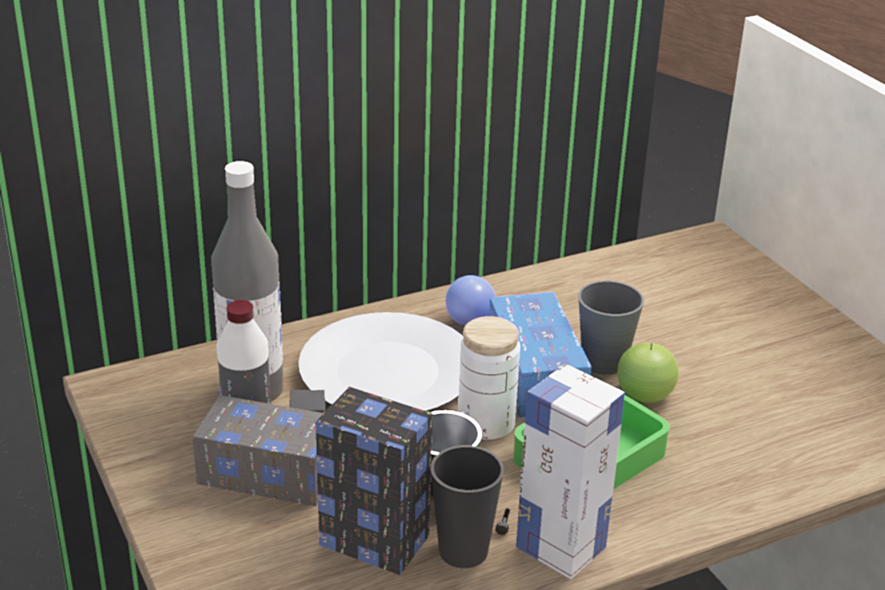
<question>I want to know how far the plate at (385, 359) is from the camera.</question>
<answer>Approx. 1.71 meters</answer>
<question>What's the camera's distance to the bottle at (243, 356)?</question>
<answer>Approx. 1.51 meters</answer>
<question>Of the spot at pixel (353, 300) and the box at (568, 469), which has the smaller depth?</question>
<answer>The box at (568, 469)</answer>
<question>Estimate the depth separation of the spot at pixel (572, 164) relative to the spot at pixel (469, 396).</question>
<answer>Approx. 0.62 meters</answer>
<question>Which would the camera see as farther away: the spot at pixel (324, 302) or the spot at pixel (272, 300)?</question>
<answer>The spot at pixel (324, 302)</answer>
